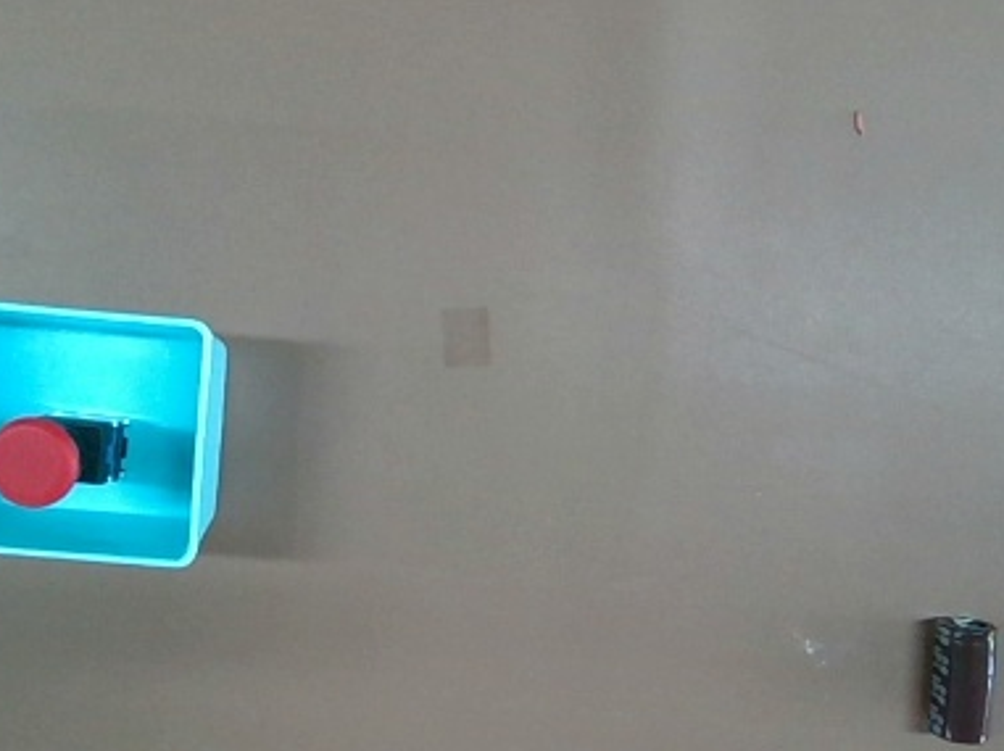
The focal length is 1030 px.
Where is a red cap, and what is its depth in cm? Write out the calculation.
Location: (30, 454)
Edges: (9, 426), (57, 498)
Size in the image = sqrt((57 - 9)^2 + (498 - 426)^2) = 87 px
Real size: about 3.6 cm
Distance from the camera = focal length * real size / size in the image = 1030 * 3.6 / 87 = 42.6 cm
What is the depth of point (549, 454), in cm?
52.4
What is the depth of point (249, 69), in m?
0.50
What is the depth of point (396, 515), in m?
0.52
